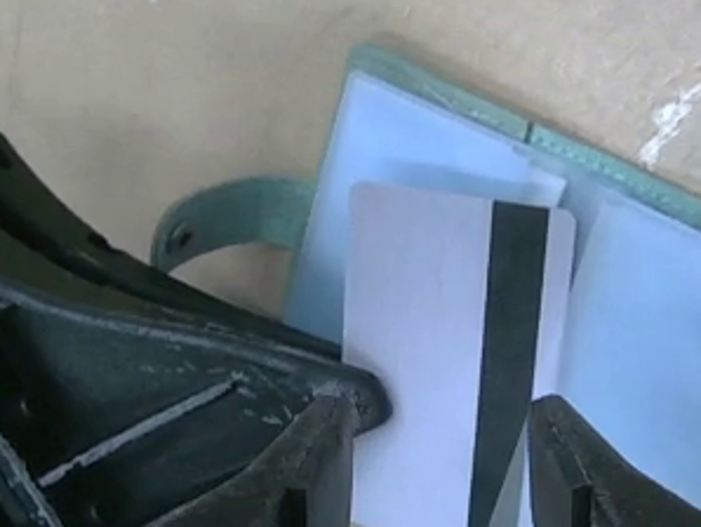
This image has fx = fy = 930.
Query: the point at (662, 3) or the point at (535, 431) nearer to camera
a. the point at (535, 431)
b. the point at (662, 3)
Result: a
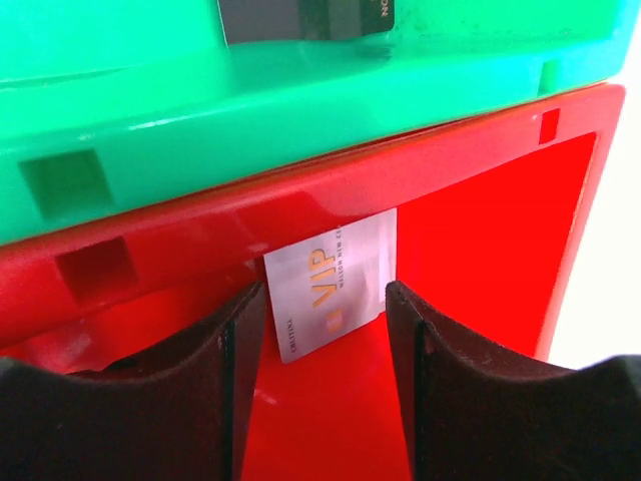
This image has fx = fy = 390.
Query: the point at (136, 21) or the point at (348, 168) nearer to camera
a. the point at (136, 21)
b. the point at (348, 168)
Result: b
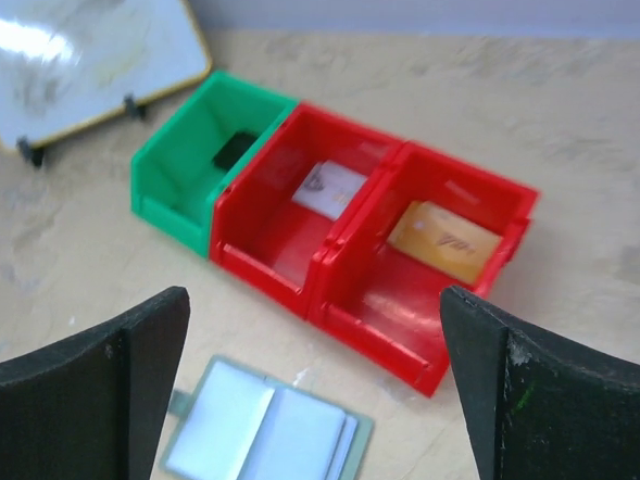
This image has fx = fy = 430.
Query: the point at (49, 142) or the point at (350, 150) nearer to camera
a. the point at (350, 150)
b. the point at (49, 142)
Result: a
